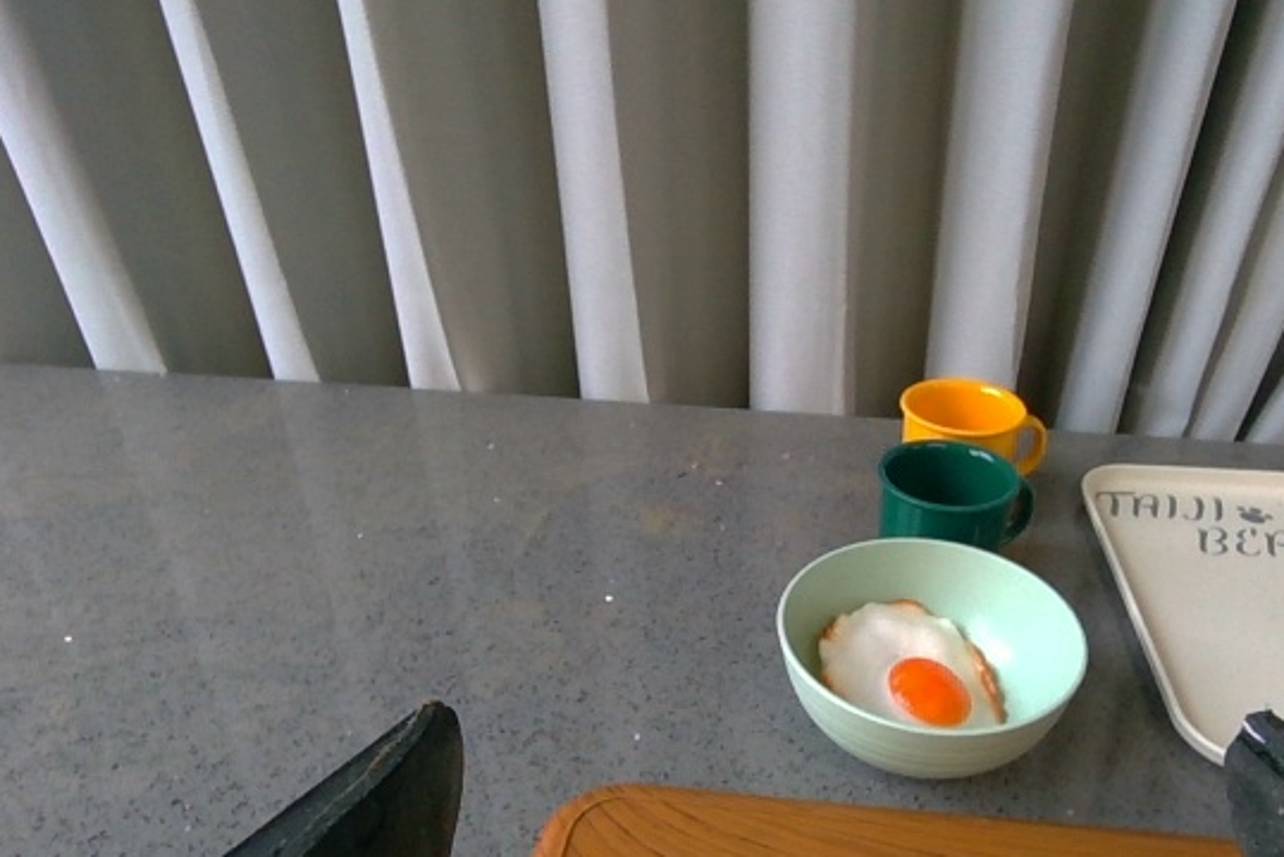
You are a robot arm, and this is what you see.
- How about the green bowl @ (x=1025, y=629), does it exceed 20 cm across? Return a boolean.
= false
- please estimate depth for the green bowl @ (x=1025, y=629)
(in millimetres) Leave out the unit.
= 431
